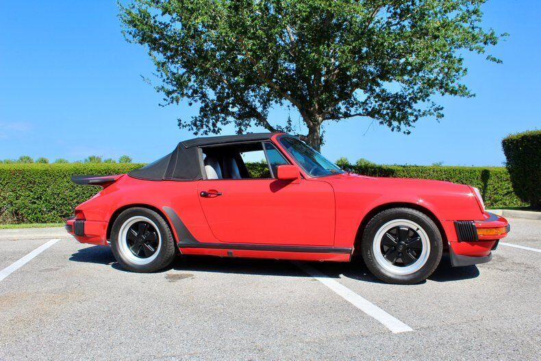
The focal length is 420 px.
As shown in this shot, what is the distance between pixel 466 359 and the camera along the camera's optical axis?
265 cm

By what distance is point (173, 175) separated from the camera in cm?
503

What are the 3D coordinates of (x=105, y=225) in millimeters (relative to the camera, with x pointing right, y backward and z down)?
(-2020, -5121, 554)

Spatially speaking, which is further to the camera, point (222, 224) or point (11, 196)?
point (11, 196)

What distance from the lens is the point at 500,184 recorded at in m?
13.7

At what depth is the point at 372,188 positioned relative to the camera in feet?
14.2

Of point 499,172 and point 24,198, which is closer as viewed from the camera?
point 24,198

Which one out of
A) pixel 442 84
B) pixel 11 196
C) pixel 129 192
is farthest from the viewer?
pixel 442 84

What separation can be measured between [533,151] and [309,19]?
7147 mm

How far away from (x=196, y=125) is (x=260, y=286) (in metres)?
12.5

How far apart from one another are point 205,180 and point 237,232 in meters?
0.73

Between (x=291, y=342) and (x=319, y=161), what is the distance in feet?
8.33

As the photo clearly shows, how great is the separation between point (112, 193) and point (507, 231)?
14.8ft

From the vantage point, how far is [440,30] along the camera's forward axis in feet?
38.8

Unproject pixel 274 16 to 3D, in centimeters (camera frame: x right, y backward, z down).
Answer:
(11, -1170, -458)

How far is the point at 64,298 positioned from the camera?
4.08 metres

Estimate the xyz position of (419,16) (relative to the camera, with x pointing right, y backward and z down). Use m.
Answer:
(4.28, -12.00, -4.72)

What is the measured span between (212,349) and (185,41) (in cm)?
1209

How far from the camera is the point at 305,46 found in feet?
40.3

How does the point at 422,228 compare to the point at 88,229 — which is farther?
the point at 88,229

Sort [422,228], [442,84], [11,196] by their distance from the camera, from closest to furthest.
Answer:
[422,228]
[11,196]
[442,84]

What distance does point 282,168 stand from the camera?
4316 millimetres

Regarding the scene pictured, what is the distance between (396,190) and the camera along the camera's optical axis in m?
4.26
